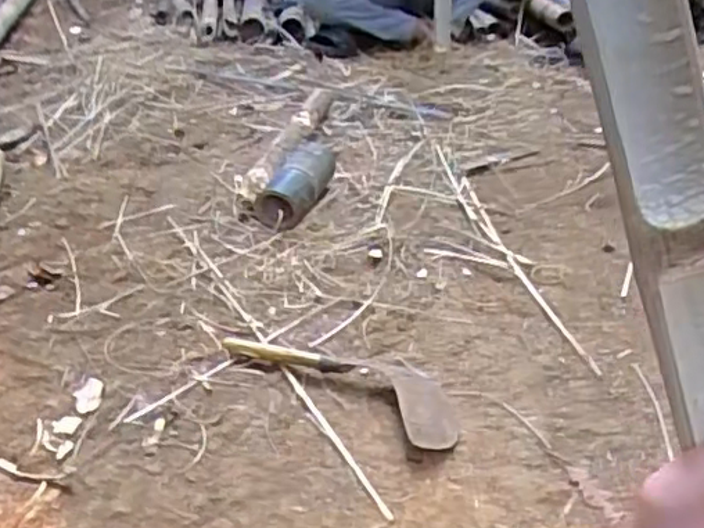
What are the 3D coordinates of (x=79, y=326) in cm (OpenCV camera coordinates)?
(-46.2, 10.6, 134.0)

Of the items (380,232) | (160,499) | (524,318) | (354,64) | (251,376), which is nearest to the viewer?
(160,499)

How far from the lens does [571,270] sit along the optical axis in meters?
1.469

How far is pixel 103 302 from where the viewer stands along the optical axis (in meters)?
1.427

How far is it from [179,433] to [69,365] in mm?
252

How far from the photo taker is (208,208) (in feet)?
5.623

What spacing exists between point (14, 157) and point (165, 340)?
3.459 ft

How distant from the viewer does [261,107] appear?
2234 mm

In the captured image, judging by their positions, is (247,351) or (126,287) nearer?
(247,351)

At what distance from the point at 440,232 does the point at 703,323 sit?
1312 mm

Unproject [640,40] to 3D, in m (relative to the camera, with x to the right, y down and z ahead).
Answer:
(0.102, -0.079, 0.285)

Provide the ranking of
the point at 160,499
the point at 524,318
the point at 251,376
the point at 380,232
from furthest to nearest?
1. the point at 380,232
2. the point at 524,318
3. the point at 251,376
4. the point at 160,499

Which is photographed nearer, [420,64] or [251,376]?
[251,376]

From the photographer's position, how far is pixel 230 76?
7.960 feet

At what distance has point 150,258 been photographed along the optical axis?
1.533 meters

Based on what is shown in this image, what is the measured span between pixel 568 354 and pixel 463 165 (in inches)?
28.22

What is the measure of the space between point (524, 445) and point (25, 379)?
0.750 metres

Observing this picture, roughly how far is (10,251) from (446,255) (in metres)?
0.896

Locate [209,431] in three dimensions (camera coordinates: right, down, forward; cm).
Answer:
(-20.0, 23.6, 112.2)

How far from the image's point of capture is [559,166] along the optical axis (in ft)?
6.077

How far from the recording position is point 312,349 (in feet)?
4.278

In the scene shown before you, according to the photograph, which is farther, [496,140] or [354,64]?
[354,64]

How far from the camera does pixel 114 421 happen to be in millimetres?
1125
